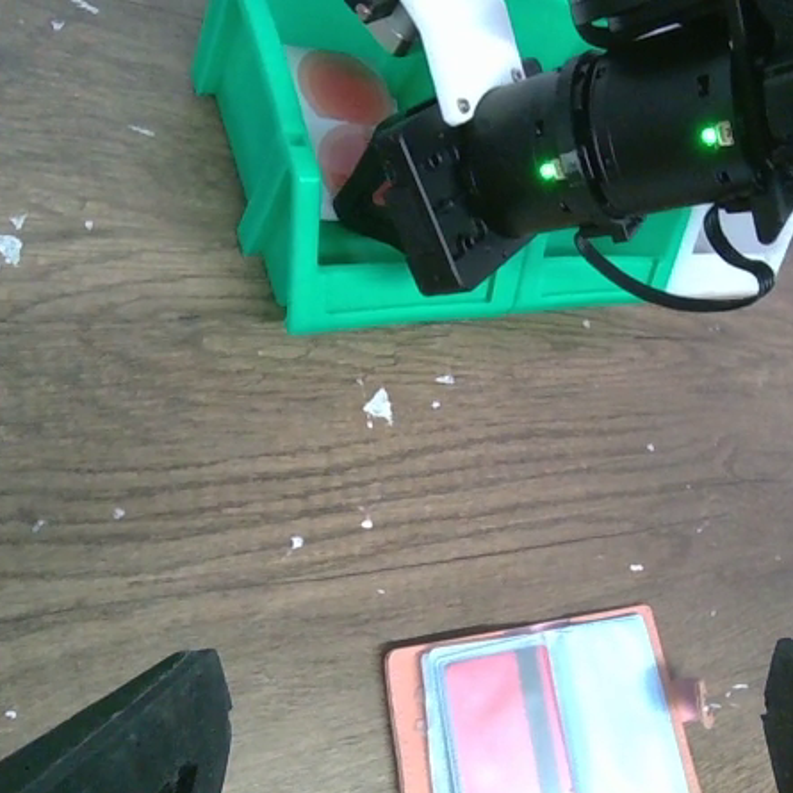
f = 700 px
[request] Depth reading at the glossy green plastic bin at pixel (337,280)? Reply in plain English.
[reply] It's about 30cm away.
[request] Operator question: is the glossy green plastic bin on the right of the gripper? True or false?
[reply] False.
